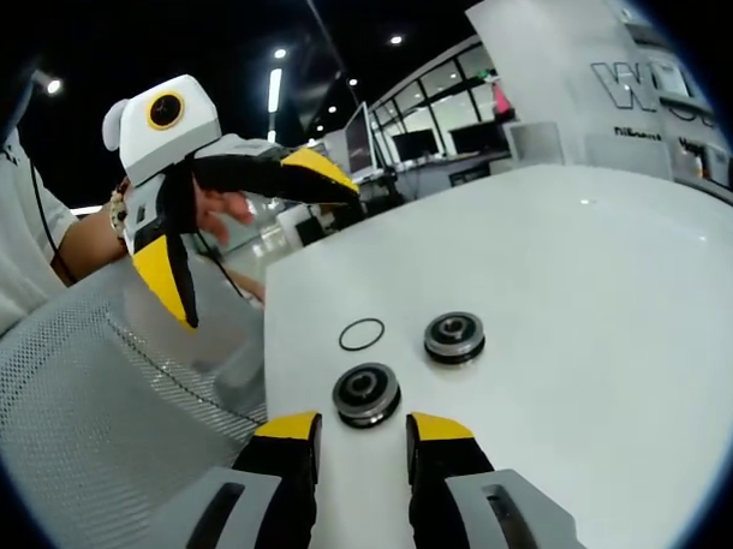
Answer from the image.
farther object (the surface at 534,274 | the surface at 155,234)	the surface at 534,274
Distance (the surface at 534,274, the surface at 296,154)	0.23 m
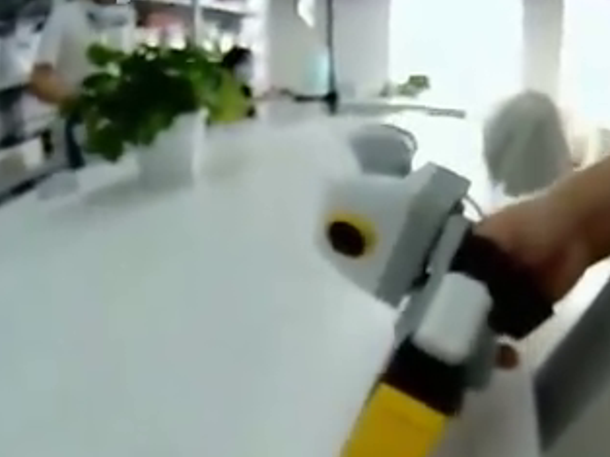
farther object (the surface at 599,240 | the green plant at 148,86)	the green plant at 148,86
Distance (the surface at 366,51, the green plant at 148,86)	4.91 m
